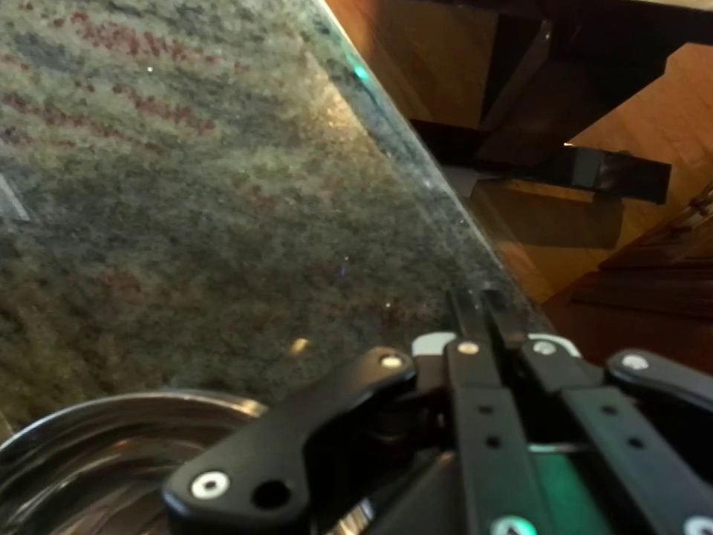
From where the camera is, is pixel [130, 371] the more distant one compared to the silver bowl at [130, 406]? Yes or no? yes
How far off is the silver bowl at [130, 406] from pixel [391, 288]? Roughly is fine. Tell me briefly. Somewhere around 9 cm.
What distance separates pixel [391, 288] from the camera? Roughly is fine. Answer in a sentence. The depth is 19 cm.
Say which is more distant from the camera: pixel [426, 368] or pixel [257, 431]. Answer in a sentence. The more distant is pixel [426, 368].
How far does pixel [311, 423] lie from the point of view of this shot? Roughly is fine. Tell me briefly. Estimated at 10 cm.
